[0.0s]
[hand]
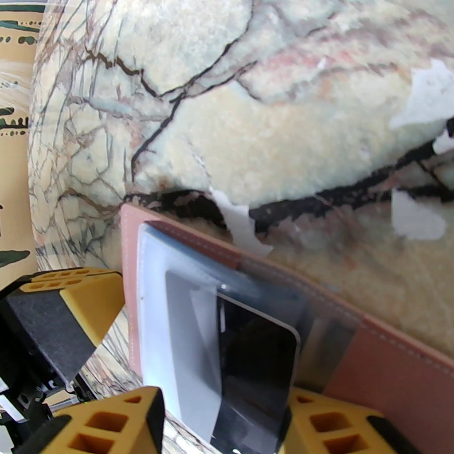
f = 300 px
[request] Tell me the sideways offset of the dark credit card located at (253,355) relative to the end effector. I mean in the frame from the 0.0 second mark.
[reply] right: 7 millimeters
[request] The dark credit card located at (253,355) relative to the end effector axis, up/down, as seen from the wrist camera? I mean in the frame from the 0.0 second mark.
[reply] up: 14 millimeters
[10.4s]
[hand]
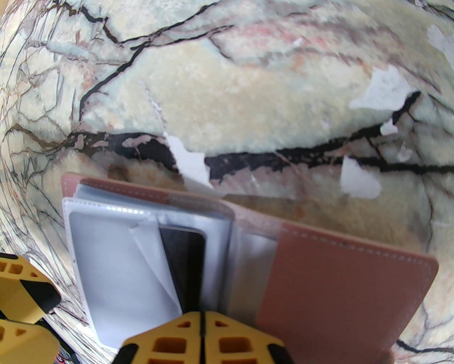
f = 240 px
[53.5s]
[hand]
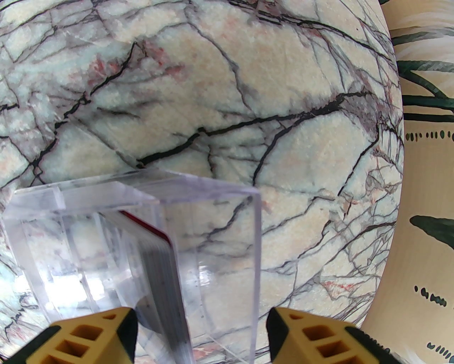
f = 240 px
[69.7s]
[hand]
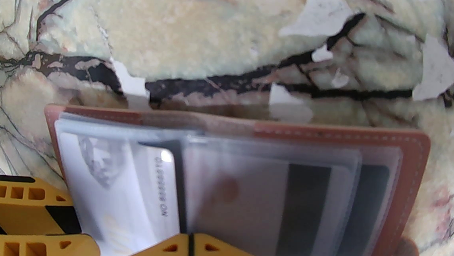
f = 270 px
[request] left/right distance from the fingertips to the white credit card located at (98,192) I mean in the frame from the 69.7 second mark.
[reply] left: 45 millimeters
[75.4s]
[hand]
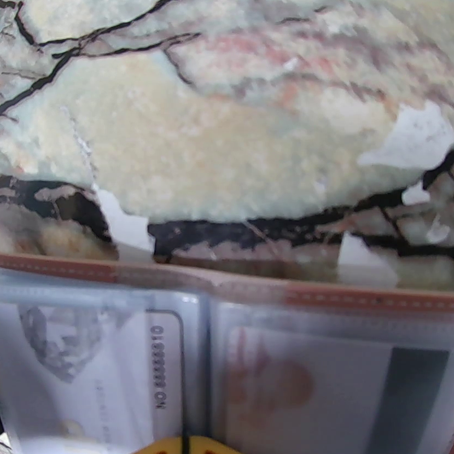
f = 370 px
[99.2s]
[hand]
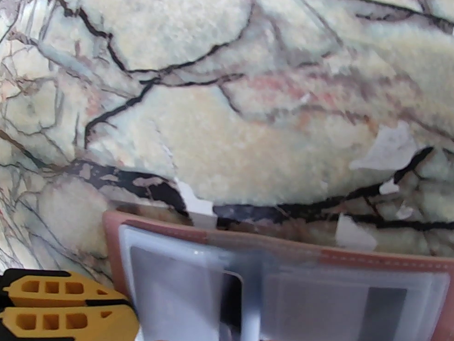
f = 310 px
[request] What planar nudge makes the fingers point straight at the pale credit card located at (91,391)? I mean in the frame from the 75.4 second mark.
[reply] left: 29 millimeters / up: 6 millimeters
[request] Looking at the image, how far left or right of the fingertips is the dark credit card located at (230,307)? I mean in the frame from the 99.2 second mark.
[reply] right: 2 millimeters
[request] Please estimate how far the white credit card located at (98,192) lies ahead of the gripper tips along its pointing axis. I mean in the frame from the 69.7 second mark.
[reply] 18 millimeters
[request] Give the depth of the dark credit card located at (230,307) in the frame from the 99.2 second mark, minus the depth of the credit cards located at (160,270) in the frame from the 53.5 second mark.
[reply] 48 millimeters
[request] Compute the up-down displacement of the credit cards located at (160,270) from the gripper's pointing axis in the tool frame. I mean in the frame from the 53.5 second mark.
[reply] up: 32 millimeters
